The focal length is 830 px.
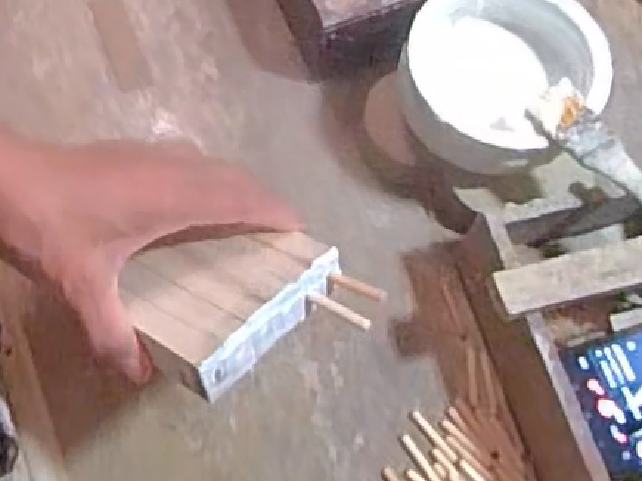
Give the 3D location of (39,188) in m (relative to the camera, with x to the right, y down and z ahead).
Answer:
(-0.136, -0.025, 0.382)

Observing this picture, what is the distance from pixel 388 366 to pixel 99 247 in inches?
9.93

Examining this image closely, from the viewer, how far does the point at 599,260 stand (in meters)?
0.50

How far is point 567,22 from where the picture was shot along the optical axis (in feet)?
1.79

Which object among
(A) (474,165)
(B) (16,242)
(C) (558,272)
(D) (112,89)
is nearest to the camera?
(B) (16,242)

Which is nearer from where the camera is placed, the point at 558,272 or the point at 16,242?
the point at 16,242

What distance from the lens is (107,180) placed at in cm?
39.1

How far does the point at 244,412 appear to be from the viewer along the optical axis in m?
0.56

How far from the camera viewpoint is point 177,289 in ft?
1.36

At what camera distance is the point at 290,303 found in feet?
1.34

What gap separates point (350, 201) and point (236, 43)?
0.16 meters

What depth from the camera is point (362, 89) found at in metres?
0.64

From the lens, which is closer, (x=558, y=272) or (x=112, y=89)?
(x=558, y=272)

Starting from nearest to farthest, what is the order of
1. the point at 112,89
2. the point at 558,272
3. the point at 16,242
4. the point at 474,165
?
the point at 16,242, the point at 558,272, the point at 474,165, the point at 112,89

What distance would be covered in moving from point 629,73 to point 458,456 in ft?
1.11

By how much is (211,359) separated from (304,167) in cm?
27.5

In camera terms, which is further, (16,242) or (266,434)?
(266,434)

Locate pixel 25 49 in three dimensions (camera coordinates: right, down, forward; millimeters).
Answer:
(-243, -157, 647)

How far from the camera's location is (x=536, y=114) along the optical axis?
520 mm

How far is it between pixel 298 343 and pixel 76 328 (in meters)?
0.15

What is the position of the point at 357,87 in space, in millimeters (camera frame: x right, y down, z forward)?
(27, -119, 643)

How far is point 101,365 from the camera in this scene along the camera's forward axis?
1.841 ft

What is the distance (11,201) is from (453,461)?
0.33 metres
